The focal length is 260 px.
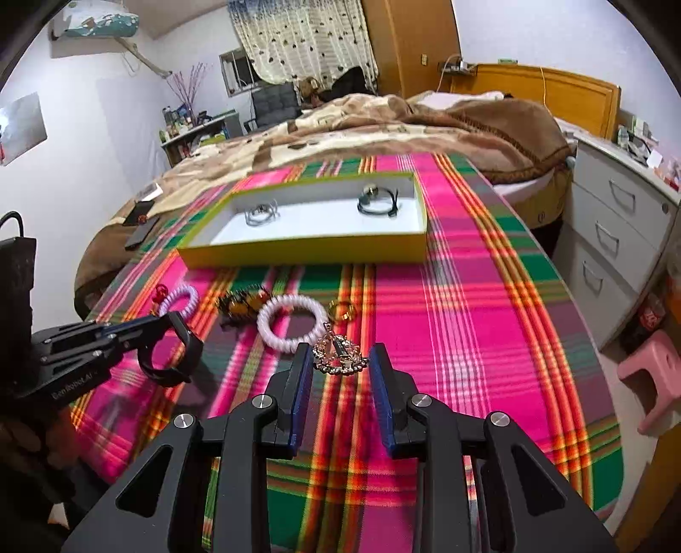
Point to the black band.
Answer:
[170, 362]

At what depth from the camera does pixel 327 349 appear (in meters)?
0.13

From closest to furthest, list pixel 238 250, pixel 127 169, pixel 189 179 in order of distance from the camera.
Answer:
pixel 238 250
pixel 189 179
pixel 127 169

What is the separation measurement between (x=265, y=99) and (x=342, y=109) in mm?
1385

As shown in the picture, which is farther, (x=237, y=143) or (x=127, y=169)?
(x=127, y=169)

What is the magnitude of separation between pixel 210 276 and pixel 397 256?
20.2 centimetres

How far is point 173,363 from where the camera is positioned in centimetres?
18.6

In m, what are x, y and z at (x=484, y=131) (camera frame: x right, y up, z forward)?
(0.514, 0.544, 0.699)

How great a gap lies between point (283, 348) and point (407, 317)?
9.2 cm

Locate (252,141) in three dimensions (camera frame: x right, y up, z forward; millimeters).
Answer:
(-450, 752, 1172)

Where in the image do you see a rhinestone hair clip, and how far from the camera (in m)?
(341, 362), 0.125 m

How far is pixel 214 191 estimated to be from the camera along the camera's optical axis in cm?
51.8

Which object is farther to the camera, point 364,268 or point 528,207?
point 528,207

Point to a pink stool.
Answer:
[657,352]

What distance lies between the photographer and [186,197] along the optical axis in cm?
72.4

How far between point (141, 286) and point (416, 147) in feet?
2.44

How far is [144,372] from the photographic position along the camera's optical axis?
0.479ft

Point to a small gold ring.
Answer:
[343,309]

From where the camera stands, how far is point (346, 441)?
0.420 ft

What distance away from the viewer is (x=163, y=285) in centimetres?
25.5

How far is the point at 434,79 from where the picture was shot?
4.751 ft
